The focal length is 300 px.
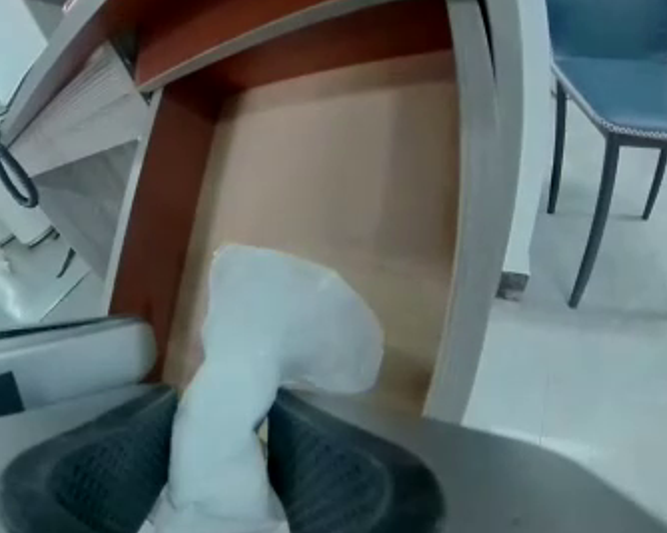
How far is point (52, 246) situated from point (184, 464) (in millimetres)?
1551

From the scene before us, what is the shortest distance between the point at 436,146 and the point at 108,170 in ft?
2.832

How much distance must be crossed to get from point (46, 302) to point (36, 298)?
10.9cm

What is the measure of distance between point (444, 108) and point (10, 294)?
1.571m

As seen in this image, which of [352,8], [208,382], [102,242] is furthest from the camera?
[102,242]

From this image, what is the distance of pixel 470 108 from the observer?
9.9cm

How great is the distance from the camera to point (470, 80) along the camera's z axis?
0.099 meters

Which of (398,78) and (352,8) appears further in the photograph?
(398,78)

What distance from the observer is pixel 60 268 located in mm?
838

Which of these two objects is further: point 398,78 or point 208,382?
point 398,78

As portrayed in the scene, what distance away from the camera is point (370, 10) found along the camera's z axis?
5.40 inches

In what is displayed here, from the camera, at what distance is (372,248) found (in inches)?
6.44

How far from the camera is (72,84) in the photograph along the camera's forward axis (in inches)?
6.58

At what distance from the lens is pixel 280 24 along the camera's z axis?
11.6 cm

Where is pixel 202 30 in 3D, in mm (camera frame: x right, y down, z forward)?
(-62, -133, 129)

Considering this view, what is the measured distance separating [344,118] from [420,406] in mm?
160

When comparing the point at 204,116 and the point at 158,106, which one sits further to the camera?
the point at 204,116

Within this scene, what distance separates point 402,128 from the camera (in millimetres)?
164

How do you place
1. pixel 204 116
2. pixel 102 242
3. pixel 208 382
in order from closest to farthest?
1. pixel 208 382
2. pixel 204 116
3. pixel 102 242

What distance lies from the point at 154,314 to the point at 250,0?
20.8cm

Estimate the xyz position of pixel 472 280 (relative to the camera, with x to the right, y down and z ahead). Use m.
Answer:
(0.043, 0.004, 0.097)

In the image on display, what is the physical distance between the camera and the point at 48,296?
2.408 ft

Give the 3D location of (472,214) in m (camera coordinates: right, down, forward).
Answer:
(0.044, -0.015, 0.097)
